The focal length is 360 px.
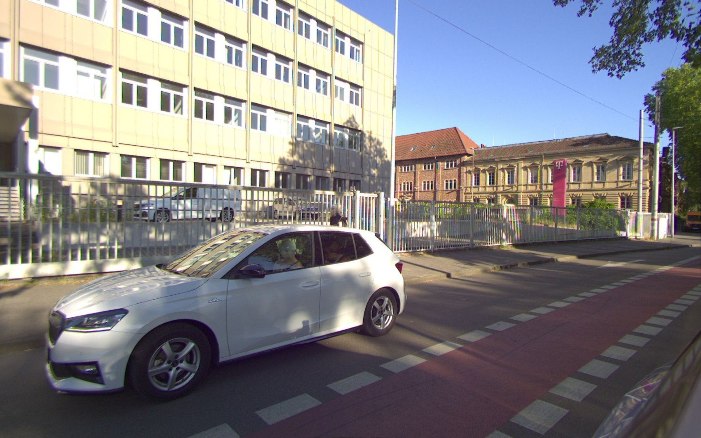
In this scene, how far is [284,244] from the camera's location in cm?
411

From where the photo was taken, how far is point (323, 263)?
490 cm

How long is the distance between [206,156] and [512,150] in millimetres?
47695

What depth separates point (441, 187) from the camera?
211ft

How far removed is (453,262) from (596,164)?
48356 mm

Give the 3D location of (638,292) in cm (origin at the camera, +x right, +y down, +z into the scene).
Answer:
(587, 150, 729)

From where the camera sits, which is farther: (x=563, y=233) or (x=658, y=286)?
(x=563, y=233)

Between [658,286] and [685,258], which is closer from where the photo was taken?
[658,286]

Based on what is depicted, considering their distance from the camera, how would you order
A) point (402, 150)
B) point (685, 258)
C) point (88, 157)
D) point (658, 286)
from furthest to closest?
point (402, 150) > point (88, 157) > point (685, 258) > point (658, 286)

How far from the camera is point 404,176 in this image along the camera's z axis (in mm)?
69887

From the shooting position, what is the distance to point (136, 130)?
2380cm

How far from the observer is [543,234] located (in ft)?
63.4

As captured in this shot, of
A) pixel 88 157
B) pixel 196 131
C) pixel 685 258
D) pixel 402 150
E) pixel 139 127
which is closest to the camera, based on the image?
pixel 685 258

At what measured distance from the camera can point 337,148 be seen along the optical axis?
3687 cm

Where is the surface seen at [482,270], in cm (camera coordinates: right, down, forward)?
(397, 156, 1054)

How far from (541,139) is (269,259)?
205 ft

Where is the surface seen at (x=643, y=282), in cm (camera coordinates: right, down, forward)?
(700, 153, 854)

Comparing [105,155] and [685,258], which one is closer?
[685,258]

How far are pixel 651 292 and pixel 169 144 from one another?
2636cm

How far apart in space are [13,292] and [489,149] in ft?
212

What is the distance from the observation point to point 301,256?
14.5 feet

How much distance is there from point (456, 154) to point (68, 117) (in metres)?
54.4

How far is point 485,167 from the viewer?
193ft
